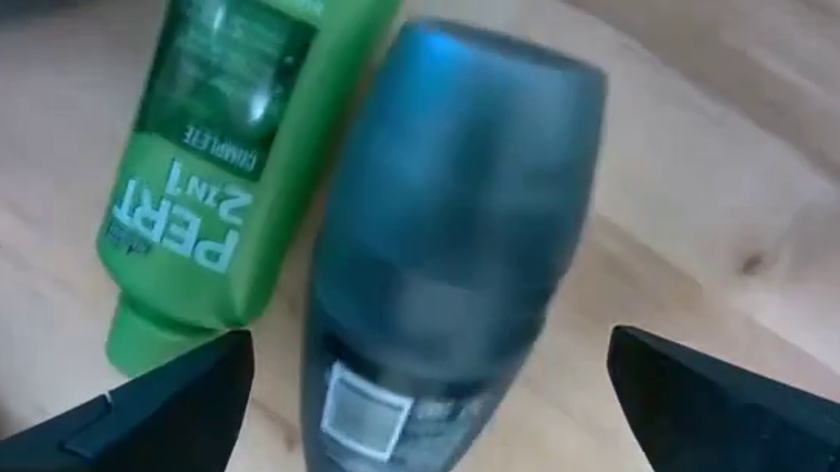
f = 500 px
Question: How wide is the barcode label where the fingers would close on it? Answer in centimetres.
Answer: 1.6 cm

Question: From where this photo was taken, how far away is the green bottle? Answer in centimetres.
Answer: 8.2 cm

